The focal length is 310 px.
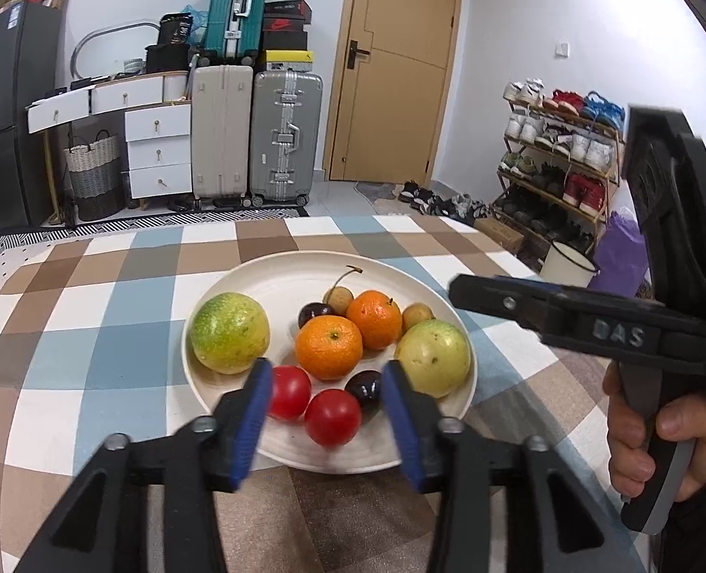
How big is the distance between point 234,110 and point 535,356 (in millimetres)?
1536

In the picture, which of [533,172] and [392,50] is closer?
[533,172]

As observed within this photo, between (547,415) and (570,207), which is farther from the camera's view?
(570,207)

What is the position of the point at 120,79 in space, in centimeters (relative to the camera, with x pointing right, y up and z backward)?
(-109.0, 101.1, -87.5)

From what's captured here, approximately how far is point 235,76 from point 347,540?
1607mm

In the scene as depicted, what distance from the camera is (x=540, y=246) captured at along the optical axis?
1.336 meters

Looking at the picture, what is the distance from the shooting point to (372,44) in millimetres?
1608

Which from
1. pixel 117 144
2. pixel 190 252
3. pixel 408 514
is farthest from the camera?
pixel 117 144

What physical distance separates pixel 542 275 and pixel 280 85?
1486mm

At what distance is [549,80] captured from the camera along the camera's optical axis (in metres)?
1.172

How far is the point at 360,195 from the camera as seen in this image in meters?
1.980

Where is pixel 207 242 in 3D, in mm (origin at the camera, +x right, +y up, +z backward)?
(-162, 50, -313)

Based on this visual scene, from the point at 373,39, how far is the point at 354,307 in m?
2.206

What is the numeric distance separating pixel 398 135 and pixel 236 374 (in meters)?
2.326

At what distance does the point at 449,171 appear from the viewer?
89.25 inches

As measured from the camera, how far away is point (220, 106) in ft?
3.875

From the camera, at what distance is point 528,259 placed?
1414mm

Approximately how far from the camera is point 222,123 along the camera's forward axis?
1241mm

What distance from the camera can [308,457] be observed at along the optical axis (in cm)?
14.1

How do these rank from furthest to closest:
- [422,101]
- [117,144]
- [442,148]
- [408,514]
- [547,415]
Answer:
[442,148] > [422,101] > [117,144] > [547,415] > [408,514]

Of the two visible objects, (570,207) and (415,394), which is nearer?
(415,394)

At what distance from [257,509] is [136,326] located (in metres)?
0.167

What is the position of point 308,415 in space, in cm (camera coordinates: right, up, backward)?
(-2.1, -6.4, -14.0)
